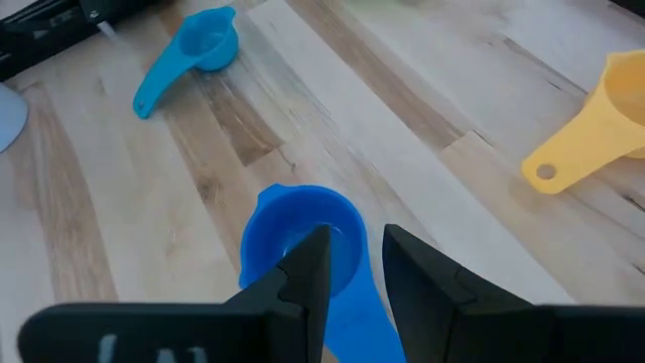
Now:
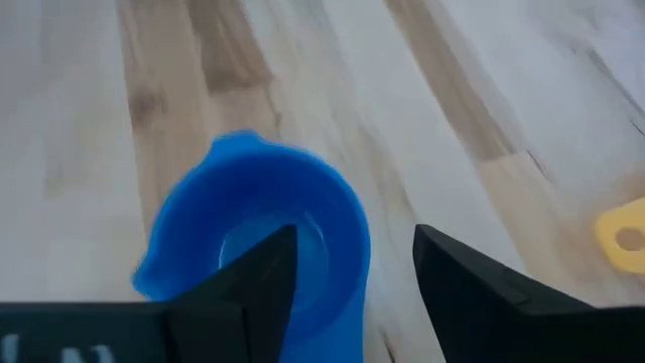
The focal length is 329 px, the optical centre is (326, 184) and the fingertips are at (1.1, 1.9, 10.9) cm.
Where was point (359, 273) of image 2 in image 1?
[361, 253]
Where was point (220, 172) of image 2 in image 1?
[266, 214]
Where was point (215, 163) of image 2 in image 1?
[264, 210]
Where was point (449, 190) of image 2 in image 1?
[423, 177]
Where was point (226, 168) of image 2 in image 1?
[269, 211]
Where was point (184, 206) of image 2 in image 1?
[254, 239]
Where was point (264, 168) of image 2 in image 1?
[292, 203]
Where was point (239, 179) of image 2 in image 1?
[280, 215]
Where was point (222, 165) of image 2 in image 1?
[266, 210]
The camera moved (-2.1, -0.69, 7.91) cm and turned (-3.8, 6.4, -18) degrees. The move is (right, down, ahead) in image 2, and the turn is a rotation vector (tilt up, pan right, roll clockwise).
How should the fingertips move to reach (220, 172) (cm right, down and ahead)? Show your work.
In image 1: (266, 214)
Lens distortion: small
With the camera's turn undone = (266, 214) rotated by (3.8, -6.4, 18) degrees = (225, 167)
Disparity in x = 225 − 220 = 5 px, too small to triangulate
Estimated depth ≈ 12.6 cm
Right of the camera = (x − centre x) × depth / focal length = (220 − 326) × 12.6 / 329 = -4.1 cm
Down from the camera = (y − centre y) × depth / focal length = (172 − 184) × 12.6 / 329 = -0.5 cm
From the fingertips = (right, down, depth) − fingertips = (-4.1, -0.5, 12.6) − (1.1, 1.9, 10.9) = (-5.2, -2.4, 1.7) cm
Between the fingers? no
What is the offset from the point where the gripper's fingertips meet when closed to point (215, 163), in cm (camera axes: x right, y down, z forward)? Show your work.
In image 1: (264, 210)
Lens distortion: small
With the camera's turn undone = (264, 210) rotated by (3.8, -6.4, 18) degrees = (224, 162)
Disparity in x = 224 − 215 = 9 px, too small to triangulate
Estimated depth ≈ 12.2 cm
Right of the camera = (x − centre x) × depth / focal length = (215 − 326) × 12.2 / 329 = -4.1 cm
Down from the camera = (y − centre y) × depth / focal length = (163 − 184) × 12.2 / 329 = -0.8 cm
From the fingertips = (right, down, depth) − fingertips = (-4.1, -0.8, 12.2) − (1.1, 1.9, 10.9) = (-5.2, -2.7, 1.3) cm
Between the fingers? no
